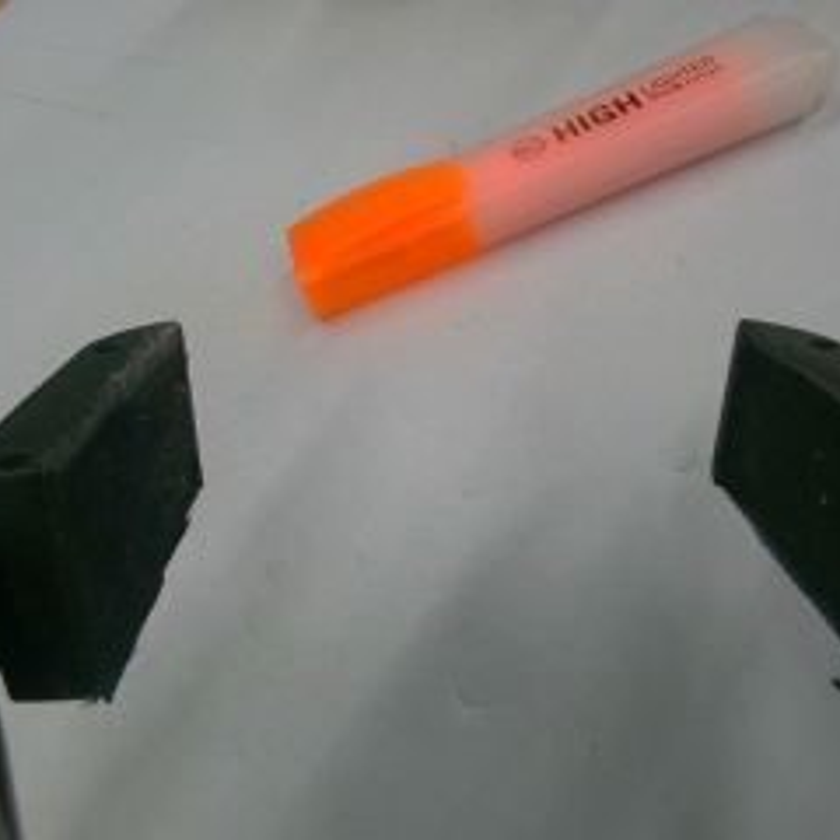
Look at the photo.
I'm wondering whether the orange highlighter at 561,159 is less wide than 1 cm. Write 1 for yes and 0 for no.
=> 0
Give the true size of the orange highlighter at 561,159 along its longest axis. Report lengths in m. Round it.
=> 0.12 m
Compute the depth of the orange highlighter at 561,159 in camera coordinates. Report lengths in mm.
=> 159 mm
